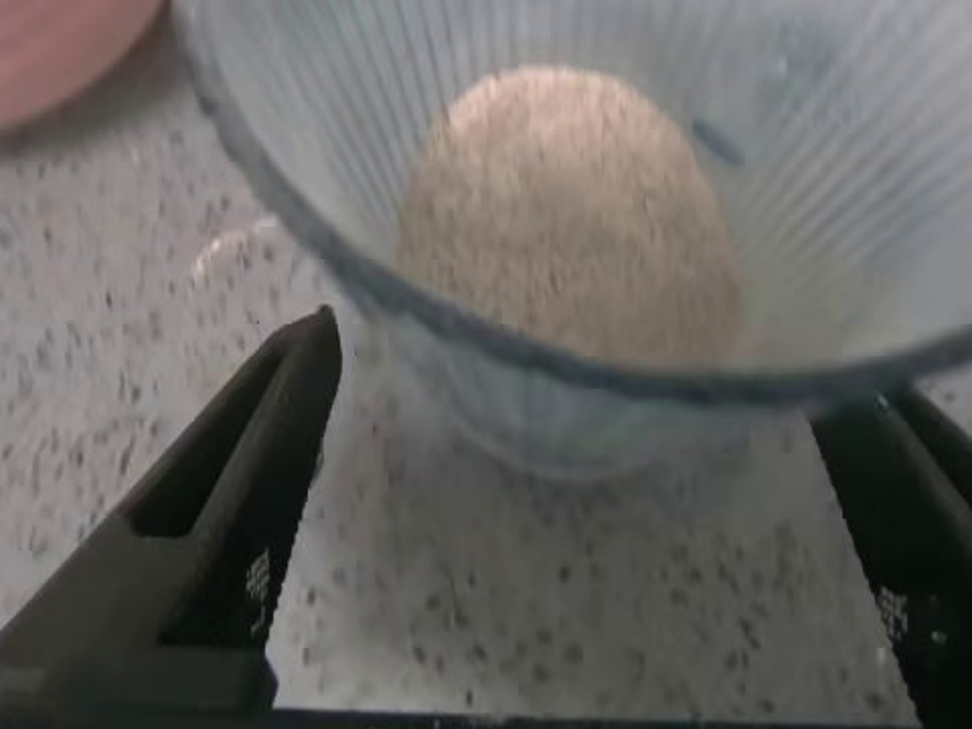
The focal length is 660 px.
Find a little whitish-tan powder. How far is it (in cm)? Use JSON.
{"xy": [565, 235], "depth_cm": 15.9}
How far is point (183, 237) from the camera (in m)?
0.163
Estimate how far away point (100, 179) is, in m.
0.168
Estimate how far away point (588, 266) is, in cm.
15.7
